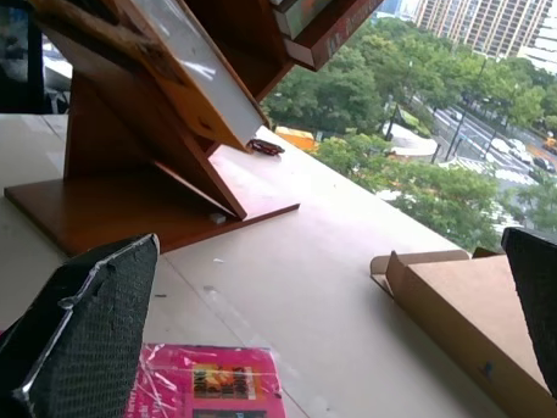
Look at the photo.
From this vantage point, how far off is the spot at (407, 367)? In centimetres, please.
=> Approx. 37.4 cm
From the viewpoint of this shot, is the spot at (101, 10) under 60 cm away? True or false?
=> True
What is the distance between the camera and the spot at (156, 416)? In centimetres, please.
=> Approx. 26.0 cm
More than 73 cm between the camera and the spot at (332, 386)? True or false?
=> False
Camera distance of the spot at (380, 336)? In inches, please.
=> Approx. 15.9 in
